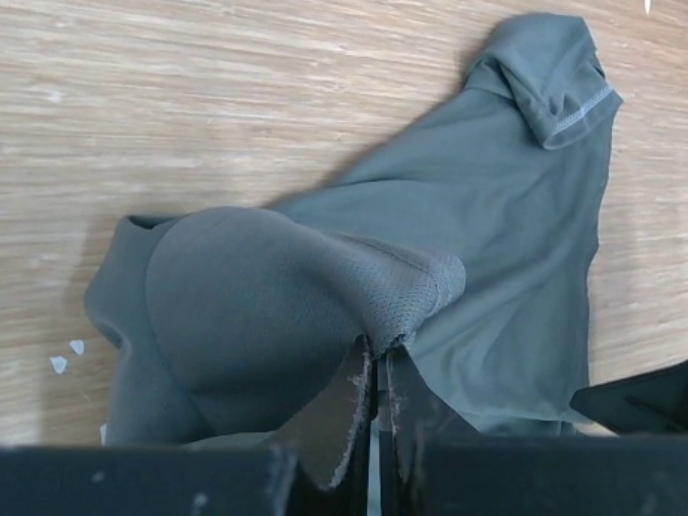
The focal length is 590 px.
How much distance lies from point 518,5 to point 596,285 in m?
0.22

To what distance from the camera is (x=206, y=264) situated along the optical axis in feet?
0.62

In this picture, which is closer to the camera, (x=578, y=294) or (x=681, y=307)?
(x=578, y=294)

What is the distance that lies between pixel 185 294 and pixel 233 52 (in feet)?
0.56

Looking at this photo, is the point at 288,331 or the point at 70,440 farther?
the point at 70,440

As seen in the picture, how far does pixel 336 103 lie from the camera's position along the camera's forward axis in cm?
33.9

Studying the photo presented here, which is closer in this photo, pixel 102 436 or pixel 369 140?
pixel 102 436

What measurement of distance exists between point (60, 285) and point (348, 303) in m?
0.17

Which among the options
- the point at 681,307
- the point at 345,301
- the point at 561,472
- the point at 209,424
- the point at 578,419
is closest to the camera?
the point at 561,472

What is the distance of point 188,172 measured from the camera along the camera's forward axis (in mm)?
297

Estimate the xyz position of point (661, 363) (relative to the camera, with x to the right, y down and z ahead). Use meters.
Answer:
(0.278, 0.092, 0.487)

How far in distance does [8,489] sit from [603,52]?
517 mm

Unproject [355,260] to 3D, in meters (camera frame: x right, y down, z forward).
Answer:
(0.003, 0.001, 0.153)

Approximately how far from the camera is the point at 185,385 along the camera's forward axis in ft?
0.64

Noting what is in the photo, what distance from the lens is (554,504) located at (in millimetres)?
31

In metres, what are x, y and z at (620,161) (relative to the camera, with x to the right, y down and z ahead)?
(0.227, -0.080, 0.467)

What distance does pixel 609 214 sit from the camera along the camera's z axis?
457 mm

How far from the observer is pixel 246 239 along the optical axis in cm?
18.4

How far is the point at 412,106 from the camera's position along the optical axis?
0.37 meters

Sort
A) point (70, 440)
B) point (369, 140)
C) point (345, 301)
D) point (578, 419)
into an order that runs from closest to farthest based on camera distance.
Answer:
point (345, 301) < point (70, 440) < point (369, 140) < point (578, 419)

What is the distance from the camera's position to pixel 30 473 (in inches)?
1.33

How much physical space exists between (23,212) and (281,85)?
0.14 m

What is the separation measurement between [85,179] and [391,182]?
159mm
